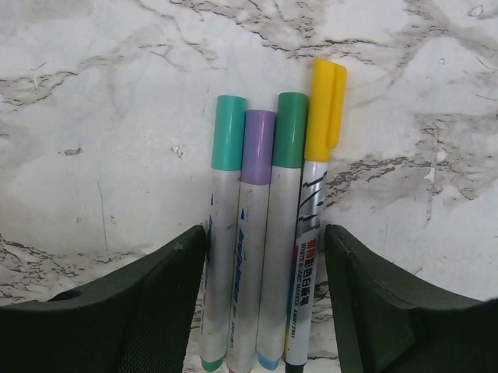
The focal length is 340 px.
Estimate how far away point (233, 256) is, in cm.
14.8
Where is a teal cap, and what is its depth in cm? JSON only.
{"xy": [229, 131], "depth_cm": 13.7}
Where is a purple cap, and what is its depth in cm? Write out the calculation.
Location: (257, 145)
Edges: (255, 184), (261, 110)
Size in the image = sqrt((261 - 255)^2 + (184 - 110)^2) = 74 px
Physical size ≈ 3.1 cm
Distance from the camera = focal length * physical size / size in the image = 340 * 3.1 / 74 = 14.2 cm
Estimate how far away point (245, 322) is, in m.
0.150
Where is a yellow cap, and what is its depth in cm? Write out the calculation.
Location: (325, 109)
Edges: (320, 162), (331, 61)
Size in the image = sqrt((331 - 320)^2 + (162 - 61)^2) = 102 px
Physical size ≈ 4.0 cm
Distance from the camera = focal length * physical size / size in the image = 340 * 4.0 / 102 = 13.3 cm
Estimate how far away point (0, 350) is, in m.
0.042
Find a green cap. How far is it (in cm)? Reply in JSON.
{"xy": [290, 130], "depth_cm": 13.7}
